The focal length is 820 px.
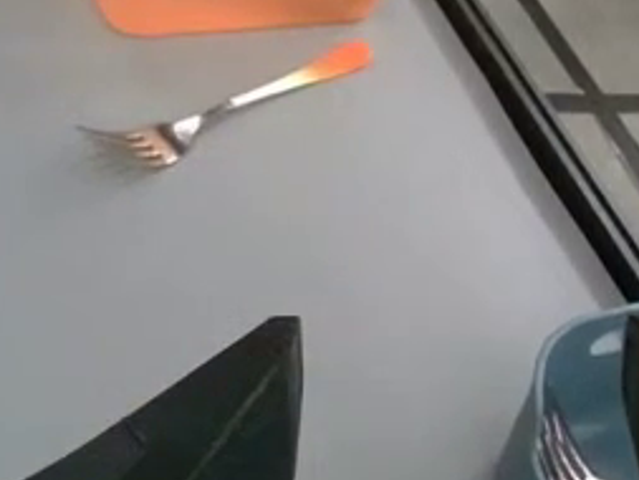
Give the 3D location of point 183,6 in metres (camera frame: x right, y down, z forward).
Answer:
(-0.075, -0.130, 0.462)

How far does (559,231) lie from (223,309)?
7.71 inches

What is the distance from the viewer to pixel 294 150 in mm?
440

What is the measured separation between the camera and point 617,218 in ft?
1.459

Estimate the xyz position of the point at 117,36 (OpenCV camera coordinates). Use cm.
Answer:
(-11.0, -11.3, 46.3)

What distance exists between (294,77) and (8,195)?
0.171m

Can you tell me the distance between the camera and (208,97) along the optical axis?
450 mm

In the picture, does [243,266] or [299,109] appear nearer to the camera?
[243,266]

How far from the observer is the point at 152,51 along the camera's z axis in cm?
46.3

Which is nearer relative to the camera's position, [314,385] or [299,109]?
[314,385]

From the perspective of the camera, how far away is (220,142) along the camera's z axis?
16.92 inches

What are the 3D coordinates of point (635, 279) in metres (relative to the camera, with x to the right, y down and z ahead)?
(0.167, 0.021, 0.420)

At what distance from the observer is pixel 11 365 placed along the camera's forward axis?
32.8cm

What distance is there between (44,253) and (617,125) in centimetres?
181.8

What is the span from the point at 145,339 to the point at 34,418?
0.171 ft

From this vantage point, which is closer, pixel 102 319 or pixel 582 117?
pixel 102 319

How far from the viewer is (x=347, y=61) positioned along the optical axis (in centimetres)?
49.4

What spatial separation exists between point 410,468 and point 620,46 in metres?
2.096

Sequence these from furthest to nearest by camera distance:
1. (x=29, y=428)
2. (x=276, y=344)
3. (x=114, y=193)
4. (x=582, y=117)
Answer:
(x=582, y=117) → (x=114, y=193) → (x=29, y=428) → (x=276, y=344)

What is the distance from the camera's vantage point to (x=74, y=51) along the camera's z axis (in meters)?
0.448

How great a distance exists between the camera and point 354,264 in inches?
15.73

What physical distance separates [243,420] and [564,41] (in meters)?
2.220

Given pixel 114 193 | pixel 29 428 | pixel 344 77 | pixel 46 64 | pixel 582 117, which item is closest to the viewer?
pixel 29 428
